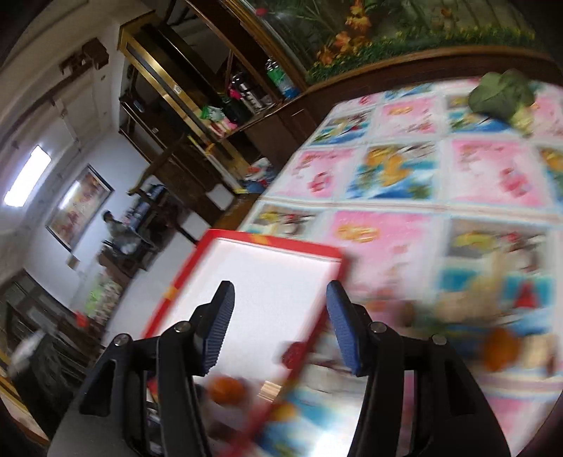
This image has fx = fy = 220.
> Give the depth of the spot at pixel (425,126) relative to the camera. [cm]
Around 26.3 centimetres.
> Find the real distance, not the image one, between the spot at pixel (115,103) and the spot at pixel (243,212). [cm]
Around 387.3 centimetres.
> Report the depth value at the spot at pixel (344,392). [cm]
Around 12.8 centimetres.
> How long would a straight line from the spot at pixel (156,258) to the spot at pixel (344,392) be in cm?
Around 386.9 centimetres.
